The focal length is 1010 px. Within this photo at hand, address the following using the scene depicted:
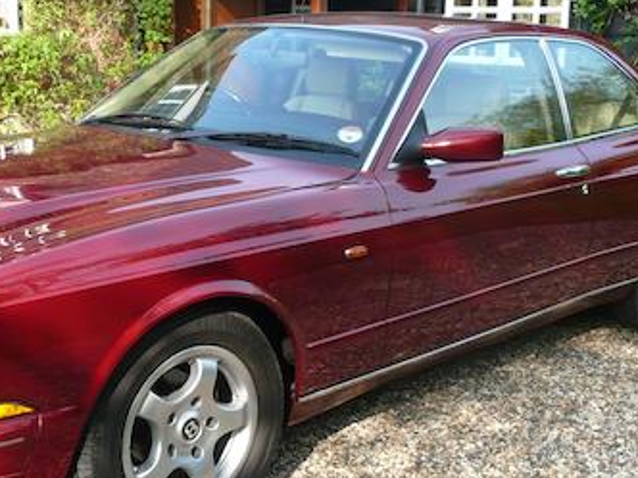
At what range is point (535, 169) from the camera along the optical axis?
14.1 feet

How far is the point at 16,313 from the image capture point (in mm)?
2509

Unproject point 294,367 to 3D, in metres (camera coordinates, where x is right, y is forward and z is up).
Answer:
(-0.08, 3.35, -0.43)

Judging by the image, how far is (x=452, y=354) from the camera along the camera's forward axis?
406cm

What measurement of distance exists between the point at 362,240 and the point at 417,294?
16.0 inches

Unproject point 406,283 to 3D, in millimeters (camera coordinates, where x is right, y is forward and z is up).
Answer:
(311, 3674, -160)

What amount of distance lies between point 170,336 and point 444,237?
1.31 meters

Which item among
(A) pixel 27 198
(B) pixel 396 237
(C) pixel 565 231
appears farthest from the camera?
(C) pixel 565 231

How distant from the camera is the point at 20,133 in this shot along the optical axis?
434cm

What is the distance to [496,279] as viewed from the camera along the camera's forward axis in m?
4.13

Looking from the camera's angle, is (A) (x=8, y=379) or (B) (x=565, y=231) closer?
(A) (x=8, y=379)

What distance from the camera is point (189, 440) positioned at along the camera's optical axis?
3.07 metres

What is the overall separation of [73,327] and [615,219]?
3.00 metres

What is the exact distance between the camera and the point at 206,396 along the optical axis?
3.08 meters

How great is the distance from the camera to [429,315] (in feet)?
12.6

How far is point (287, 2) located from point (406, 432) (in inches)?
395

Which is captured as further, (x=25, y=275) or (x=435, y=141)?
(x=435, y=141)

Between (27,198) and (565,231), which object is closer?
(27,198)

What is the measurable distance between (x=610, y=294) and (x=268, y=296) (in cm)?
247

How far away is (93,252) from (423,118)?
156 centimetres

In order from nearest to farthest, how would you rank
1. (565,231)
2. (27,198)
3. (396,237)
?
(27,198)
(396,237)
(565,231)

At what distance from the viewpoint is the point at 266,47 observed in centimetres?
418

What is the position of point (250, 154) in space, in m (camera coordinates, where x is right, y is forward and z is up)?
(-0.25, 3.66, 0.31)
